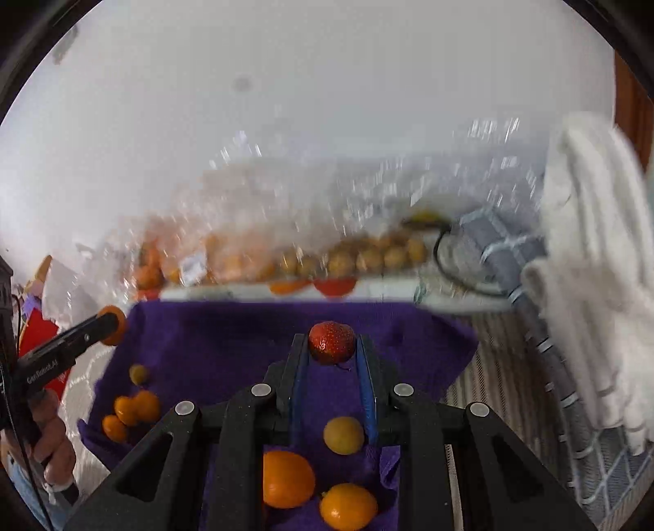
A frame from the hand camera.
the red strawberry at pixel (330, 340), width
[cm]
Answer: Maybe 2.1 centimeters.
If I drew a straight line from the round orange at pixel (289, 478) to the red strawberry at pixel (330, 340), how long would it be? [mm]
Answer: About 90 millimeters, straight-line.
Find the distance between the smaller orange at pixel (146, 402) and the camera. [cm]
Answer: Close to 16.9 centimeters.
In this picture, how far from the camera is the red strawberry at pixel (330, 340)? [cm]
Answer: Its depth is about 10.9 centimeters.
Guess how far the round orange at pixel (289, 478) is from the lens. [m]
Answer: Its depth is about 0.109 meters.
